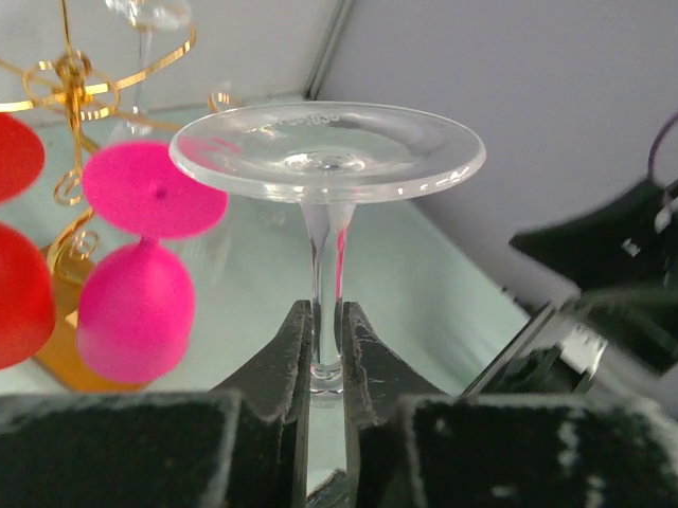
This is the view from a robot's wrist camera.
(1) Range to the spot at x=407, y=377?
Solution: Approximately 8.4 cm.
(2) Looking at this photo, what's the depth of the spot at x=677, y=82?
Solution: Approximately 65.7 cm.
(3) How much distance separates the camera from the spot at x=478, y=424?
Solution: Approximately 3.3 cm.
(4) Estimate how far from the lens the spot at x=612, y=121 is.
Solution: Approximately 72.6 cm.
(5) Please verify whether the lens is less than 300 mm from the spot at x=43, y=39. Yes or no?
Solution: No.
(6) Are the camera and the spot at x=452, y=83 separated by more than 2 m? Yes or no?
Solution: No.
